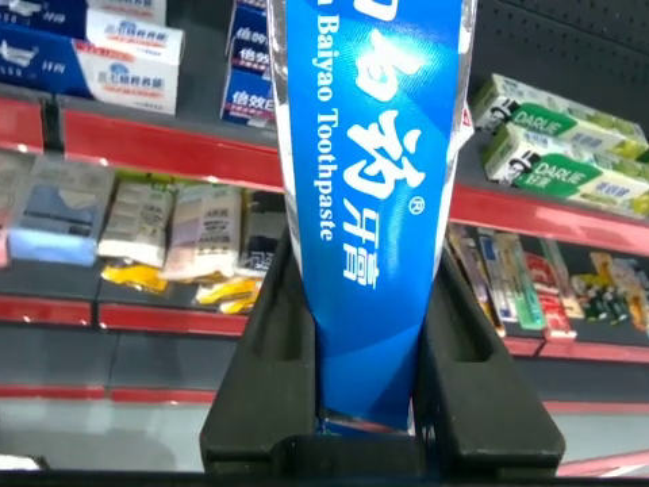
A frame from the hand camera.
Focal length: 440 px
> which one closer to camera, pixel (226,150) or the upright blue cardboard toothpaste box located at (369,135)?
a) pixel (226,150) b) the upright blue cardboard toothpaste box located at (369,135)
b
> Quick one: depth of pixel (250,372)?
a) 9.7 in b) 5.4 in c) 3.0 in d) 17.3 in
c
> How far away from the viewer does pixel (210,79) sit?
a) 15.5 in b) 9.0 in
a
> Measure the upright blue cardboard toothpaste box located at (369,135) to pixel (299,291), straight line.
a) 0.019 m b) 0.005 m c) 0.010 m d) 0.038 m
d
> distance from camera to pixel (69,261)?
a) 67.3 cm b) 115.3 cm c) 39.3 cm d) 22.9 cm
a
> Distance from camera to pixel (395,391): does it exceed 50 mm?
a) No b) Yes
b
